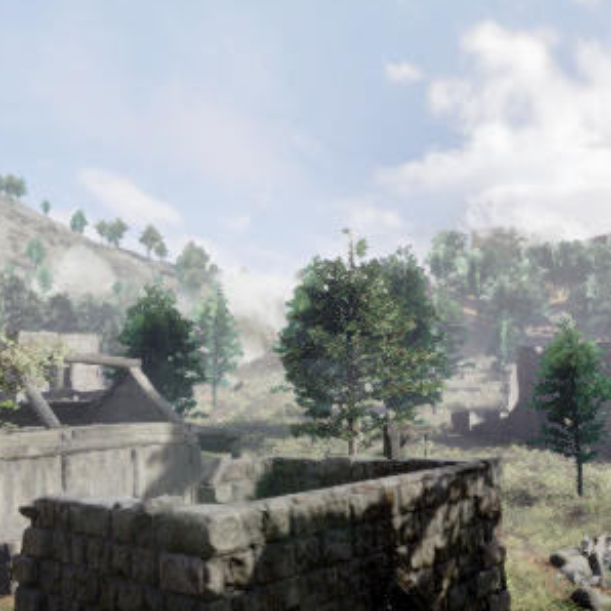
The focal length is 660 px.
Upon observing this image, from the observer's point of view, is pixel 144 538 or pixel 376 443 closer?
pixel 144 538

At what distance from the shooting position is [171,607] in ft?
23.8

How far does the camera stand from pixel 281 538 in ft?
24.8

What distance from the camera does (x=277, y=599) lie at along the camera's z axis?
7.41m

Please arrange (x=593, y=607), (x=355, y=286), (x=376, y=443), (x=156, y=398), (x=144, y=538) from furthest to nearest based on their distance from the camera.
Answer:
(x=376, y=443) > (x=156, y=398) > (x=355, y=286) > (x=593, y=607) > (x=144, y=538)

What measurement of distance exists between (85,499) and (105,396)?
23.0 m

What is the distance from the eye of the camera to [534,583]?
16801 millimetres

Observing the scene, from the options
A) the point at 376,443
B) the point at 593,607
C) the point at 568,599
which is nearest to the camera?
the point at 593,607

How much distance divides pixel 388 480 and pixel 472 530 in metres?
2.22

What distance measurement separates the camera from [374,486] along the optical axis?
8.76 meters

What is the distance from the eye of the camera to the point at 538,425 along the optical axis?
3842 centimetres

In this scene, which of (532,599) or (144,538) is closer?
(144,538)

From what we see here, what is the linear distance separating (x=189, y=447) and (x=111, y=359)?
5.91 m

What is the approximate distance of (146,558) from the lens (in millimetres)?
7684

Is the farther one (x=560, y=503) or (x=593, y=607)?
(x=560, y=503)

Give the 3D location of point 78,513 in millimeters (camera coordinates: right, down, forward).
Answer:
(-2792, 2670, 8833)

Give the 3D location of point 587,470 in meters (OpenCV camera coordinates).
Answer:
(14.55, 8.54, 31.56)

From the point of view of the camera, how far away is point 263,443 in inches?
1757

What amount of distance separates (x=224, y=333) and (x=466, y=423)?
31.3m

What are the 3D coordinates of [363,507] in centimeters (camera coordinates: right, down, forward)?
(81, 268, 853)

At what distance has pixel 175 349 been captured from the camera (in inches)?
1514

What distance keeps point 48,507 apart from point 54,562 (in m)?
0.74

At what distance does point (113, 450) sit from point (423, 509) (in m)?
17.2
